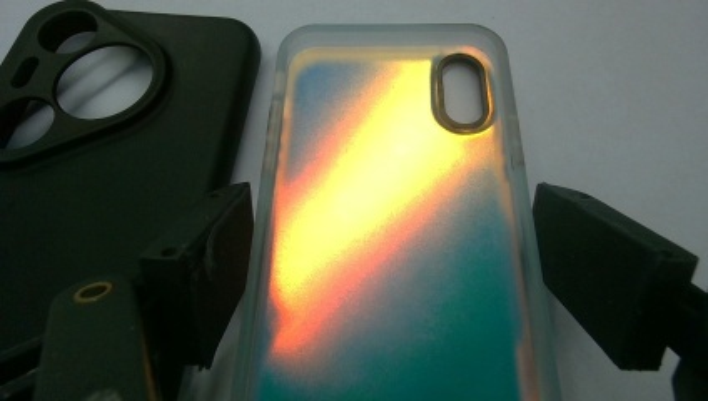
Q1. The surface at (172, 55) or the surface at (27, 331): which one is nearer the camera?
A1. The surface at (27, 331)

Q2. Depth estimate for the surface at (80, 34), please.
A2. 12.7cm

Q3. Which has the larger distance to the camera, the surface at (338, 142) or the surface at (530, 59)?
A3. The surface at (530, 59)

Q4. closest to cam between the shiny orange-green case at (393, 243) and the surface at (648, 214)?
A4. The shiny orange-green case at (393, 243)

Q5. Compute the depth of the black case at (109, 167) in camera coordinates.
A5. 10.1cm

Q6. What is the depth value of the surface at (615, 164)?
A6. 11.3cm

